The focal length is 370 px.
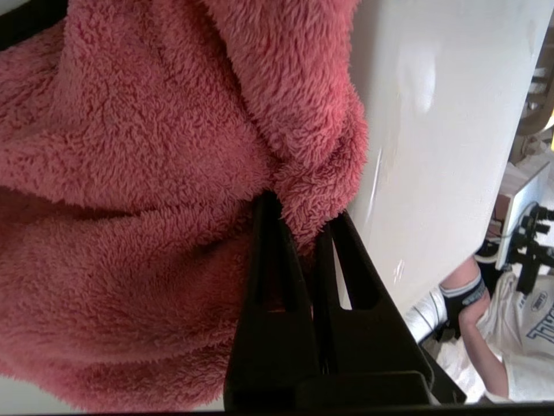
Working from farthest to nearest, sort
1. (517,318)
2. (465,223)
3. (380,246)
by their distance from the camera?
(517,318) > (465,223) > (380,246)

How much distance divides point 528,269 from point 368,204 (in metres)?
1.194

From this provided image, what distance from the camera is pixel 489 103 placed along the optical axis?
0.339 m

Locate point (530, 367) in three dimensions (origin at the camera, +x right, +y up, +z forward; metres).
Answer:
(0.759, -0.476, 1.105)

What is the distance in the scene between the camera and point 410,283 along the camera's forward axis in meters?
0.358

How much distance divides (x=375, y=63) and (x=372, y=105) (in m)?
0.022

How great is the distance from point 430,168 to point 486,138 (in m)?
0.109

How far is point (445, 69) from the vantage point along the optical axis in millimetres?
260

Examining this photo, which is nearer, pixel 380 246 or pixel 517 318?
pixel 380 246

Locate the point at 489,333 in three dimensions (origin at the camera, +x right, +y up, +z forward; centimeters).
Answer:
(67.7, -40.0, 117.9)

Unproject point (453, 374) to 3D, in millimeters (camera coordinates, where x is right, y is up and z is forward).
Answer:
(555, -522, 1161)

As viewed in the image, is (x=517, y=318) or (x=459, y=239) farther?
(x=517, y=318)

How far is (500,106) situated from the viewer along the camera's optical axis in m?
0.358

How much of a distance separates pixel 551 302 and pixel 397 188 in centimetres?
123.5

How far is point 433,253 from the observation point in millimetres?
375

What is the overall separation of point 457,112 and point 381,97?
11.8 cm

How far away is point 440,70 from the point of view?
0.257m

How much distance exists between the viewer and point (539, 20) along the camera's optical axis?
34.8 cm

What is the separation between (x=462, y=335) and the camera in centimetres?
119.1

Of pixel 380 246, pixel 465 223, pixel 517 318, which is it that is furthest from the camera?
pixel 517 318

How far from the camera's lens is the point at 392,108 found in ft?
0.757

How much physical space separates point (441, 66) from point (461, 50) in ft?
0.095
